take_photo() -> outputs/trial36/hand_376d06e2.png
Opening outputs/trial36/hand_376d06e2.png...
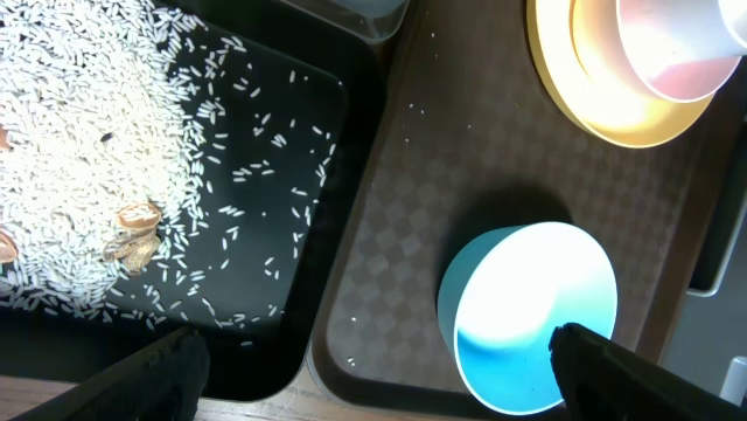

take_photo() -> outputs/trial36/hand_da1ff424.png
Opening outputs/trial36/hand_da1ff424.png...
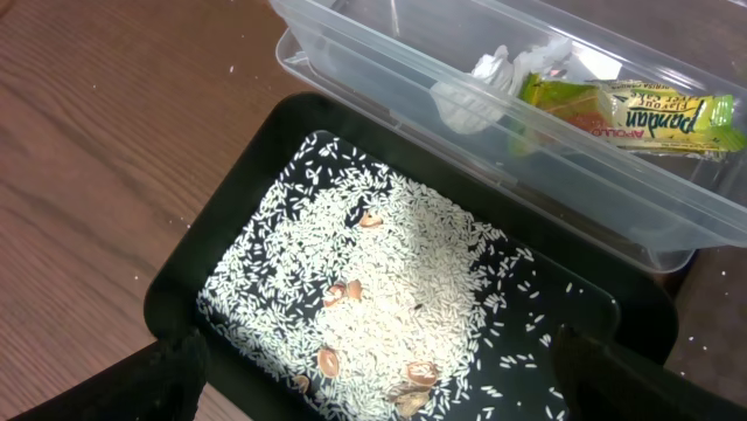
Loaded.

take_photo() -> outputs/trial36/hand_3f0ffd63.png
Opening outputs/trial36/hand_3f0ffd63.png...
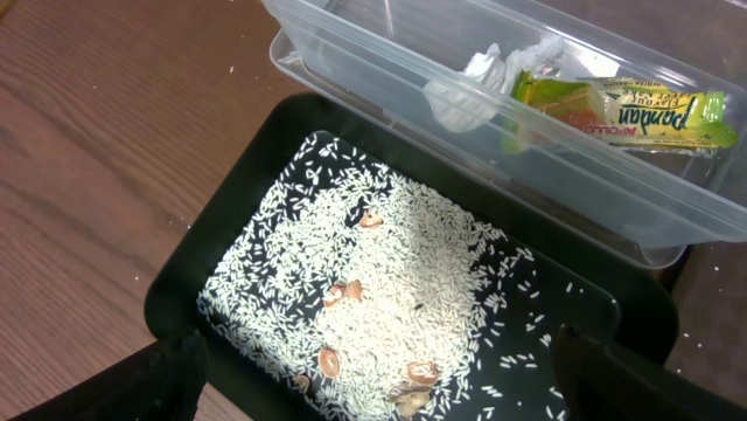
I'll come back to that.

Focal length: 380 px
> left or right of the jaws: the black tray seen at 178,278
Confirmed: left.
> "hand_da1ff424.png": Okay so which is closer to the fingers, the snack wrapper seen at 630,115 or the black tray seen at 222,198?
The black tray is nearest.
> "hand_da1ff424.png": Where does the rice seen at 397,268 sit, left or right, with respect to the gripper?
It's right for the rice seen at 397,268.
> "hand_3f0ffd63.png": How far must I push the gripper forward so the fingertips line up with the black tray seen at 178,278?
Around 14cm forward.
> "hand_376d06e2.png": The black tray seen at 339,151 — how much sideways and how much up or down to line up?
Go 2cm to the left and 1cm up.
